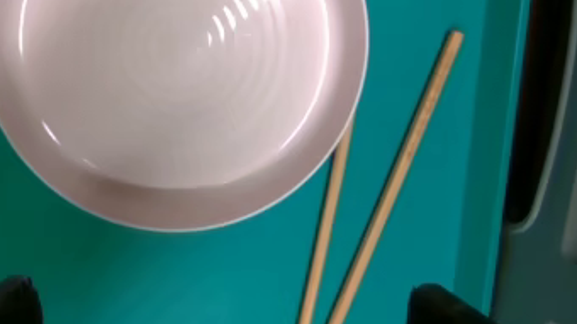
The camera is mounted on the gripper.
Measuring sideways from the teal plastic tray at pixel 168,304, which edge of the frame, left or right, could a ruler reach only in the longest distance? right
If a hook dragged the white plate at pixel 173,14 horizontally until it reached the nearer side edge of the picture, would it move left or right? left
